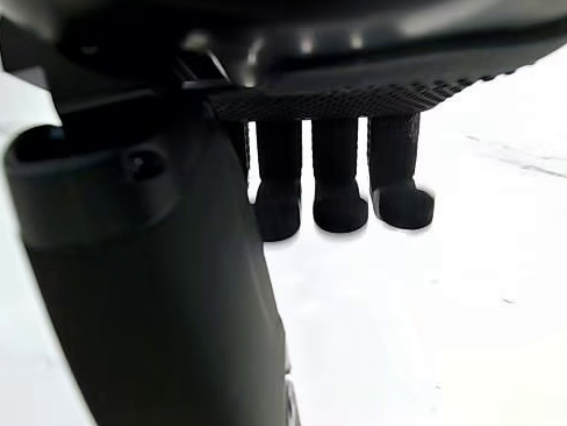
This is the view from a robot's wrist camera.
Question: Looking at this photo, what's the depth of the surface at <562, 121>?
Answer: 51.0 cm.

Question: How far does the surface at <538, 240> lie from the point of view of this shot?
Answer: The depth is 41.7 cm.

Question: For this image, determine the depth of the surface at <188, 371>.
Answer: About 5.2 cm.

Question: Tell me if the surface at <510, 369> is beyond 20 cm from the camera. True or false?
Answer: true

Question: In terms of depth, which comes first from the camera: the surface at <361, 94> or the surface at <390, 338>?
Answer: The surface at <361, 94> is nearer.

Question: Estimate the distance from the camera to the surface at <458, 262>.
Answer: It's 41.7 cm away.

